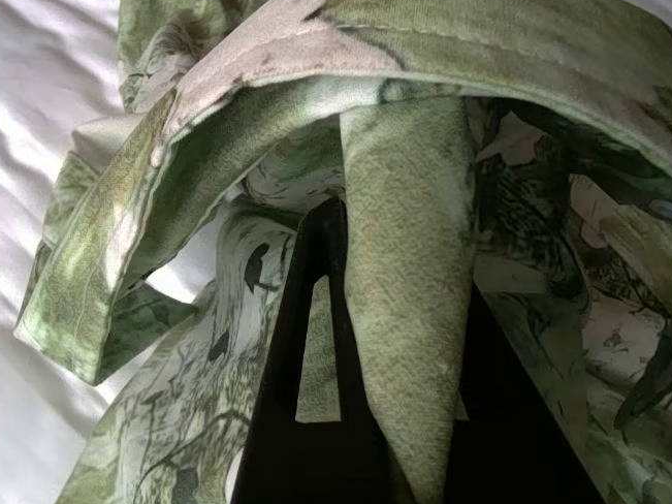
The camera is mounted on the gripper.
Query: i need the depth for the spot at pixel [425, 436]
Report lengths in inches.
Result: roughly 2.6 in
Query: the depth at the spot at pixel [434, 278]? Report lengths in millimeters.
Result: roughly 74 mm
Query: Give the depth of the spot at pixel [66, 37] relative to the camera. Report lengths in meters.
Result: roughly 0.384 m
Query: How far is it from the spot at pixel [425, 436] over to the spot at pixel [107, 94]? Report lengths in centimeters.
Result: roughly 35.2 cm
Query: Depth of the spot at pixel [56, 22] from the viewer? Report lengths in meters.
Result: roughly 0.387 m
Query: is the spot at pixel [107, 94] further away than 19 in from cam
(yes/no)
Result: no
